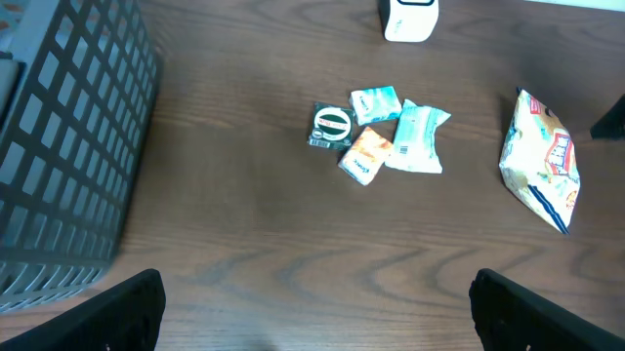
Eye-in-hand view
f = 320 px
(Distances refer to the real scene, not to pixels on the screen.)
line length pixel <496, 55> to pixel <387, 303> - 51.4 cm
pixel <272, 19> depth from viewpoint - 56.2 cm
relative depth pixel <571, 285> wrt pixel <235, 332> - 8.0 cm
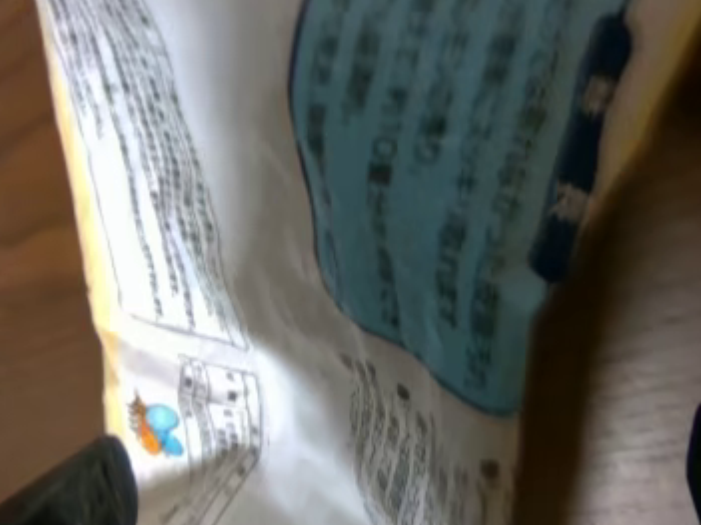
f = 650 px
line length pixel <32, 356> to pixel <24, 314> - 1.5 cm
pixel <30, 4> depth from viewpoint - 17.7 cm
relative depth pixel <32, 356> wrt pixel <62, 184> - 3.2 cm
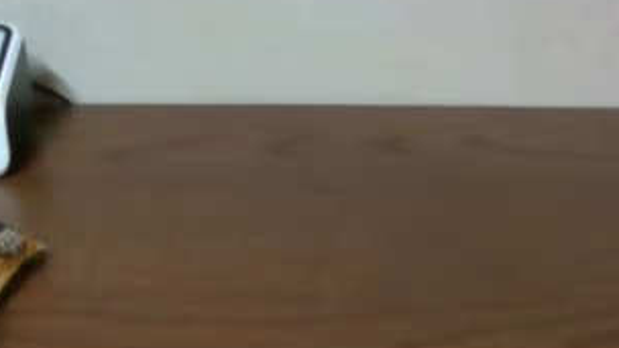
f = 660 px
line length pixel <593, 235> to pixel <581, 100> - 23.3 cm
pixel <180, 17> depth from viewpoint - 58.1 cm
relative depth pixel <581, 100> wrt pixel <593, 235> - 19.6 cm
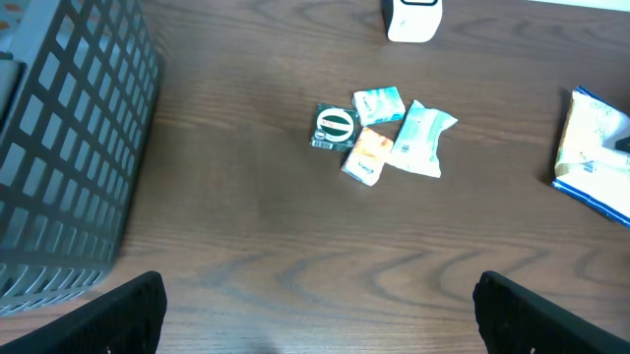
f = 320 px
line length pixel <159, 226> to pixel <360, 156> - 28.9 cm
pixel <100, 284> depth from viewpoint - 38.6 cm
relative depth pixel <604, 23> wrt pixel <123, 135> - 33.0 cm
